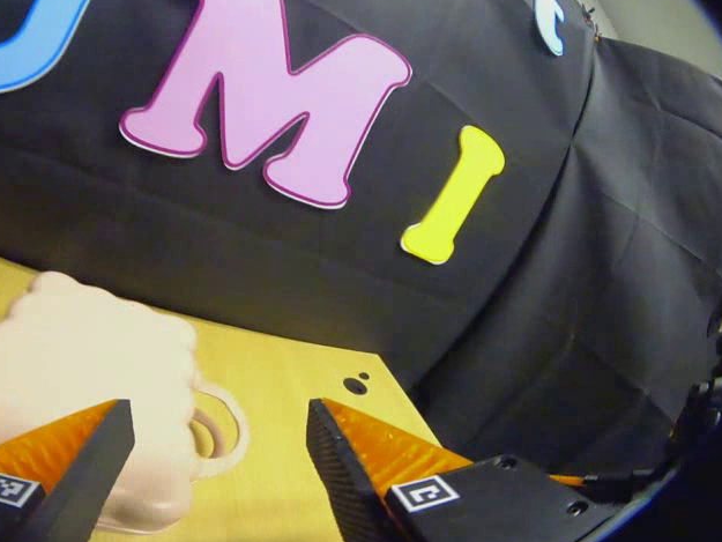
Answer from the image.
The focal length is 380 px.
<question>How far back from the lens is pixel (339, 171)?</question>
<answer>50.9 cm.</answer>
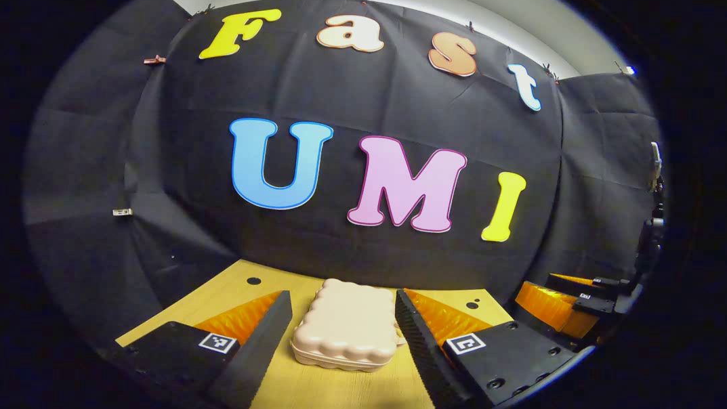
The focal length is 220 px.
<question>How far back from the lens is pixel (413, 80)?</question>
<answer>56.2 cm.</answer>
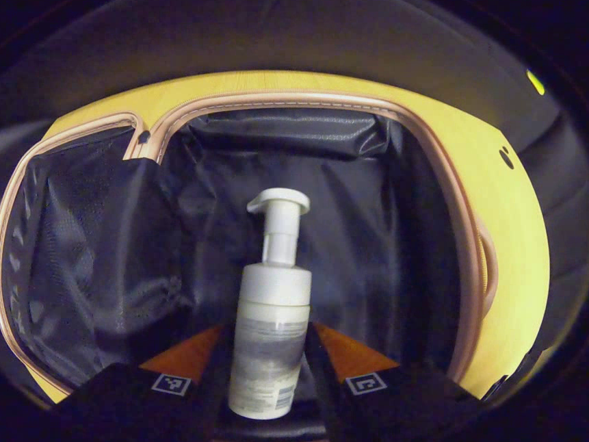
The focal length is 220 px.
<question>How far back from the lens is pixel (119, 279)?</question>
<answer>8.2 cm.</answer>
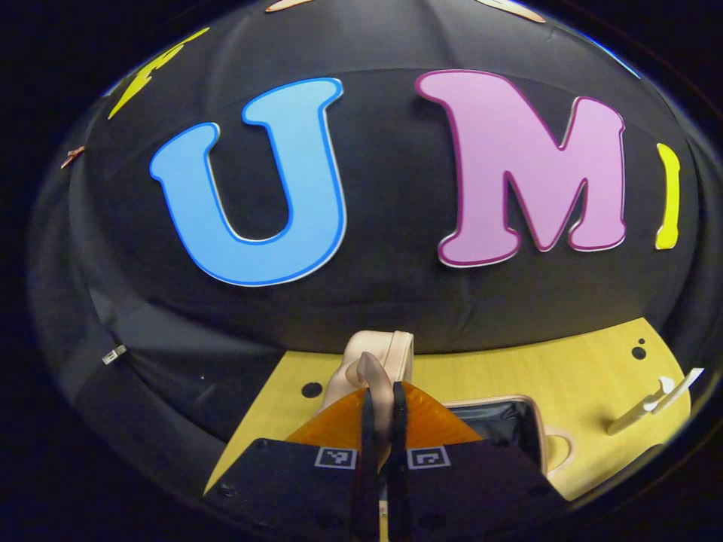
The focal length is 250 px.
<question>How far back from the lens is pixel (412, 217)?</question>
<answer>31.0 cm.</answer>
